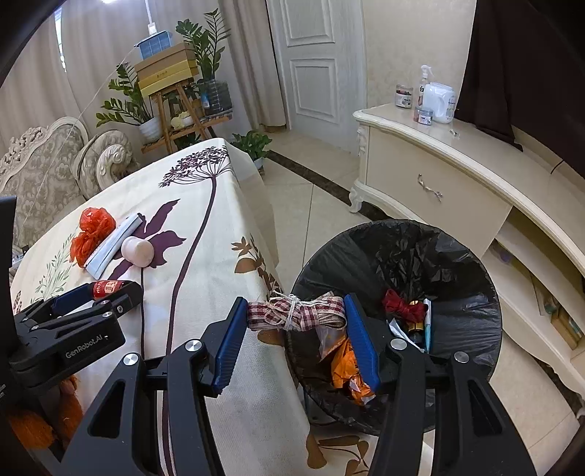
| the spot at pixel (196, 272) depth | 16.2 cm |
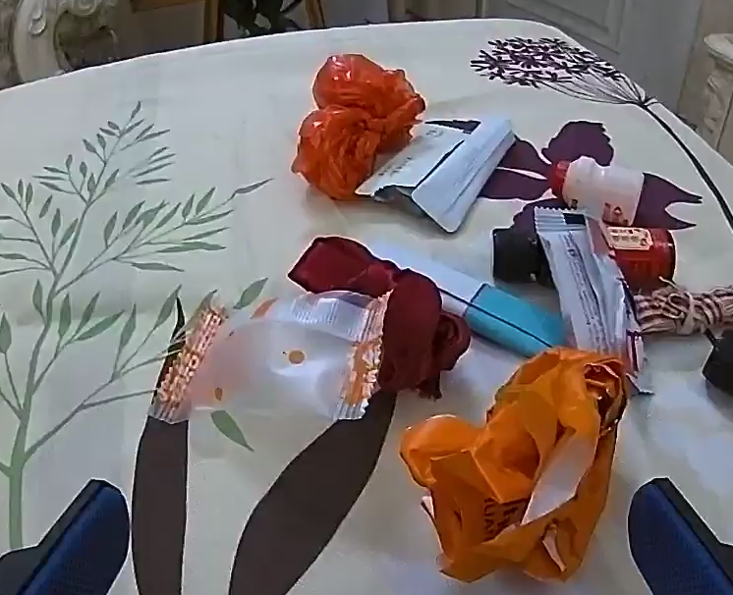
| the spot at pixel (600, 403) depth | 12.2 cm |
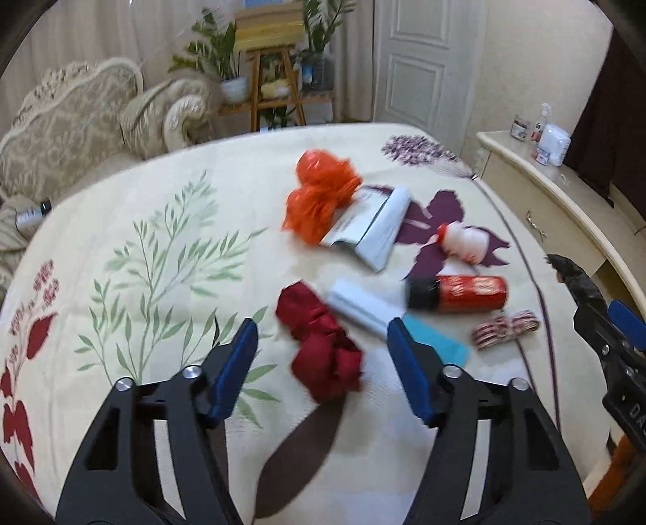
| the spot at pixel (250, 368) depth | 12.7 cm |
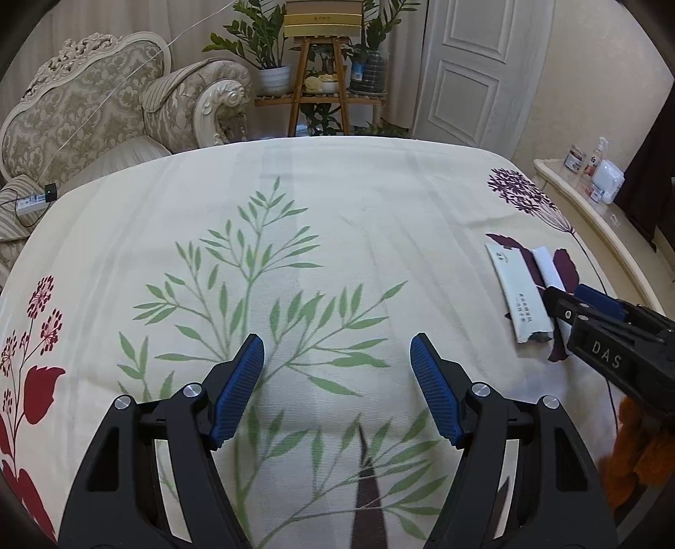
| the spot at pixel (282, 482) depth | 8.5 cm |
